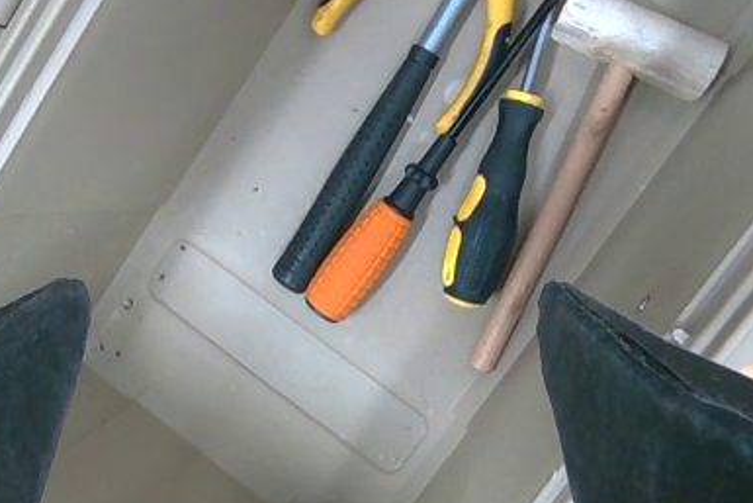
If you're looking at the orange handle at (368, 251) in the image and want to look at the wooden hammer at (646, 45) next, which way do you shift your gaze, right or left?
right
After turning this image 90 degrees to the right, is the wooden hammer at (646, 45) in the top or bottom half?
bottom
